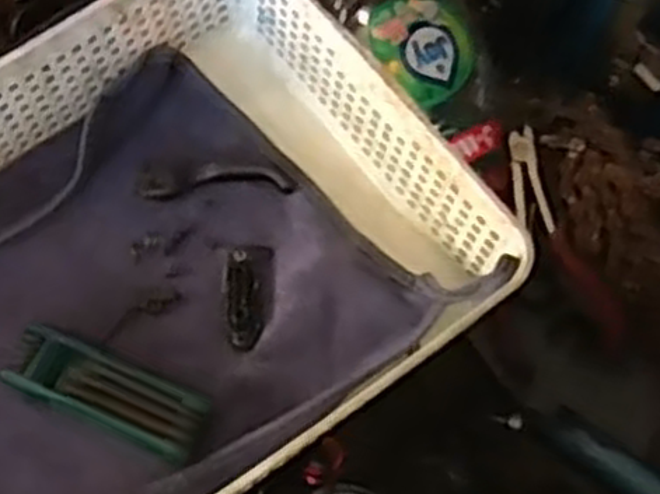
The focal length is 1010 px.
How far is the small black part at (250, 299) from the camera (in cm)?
53.9
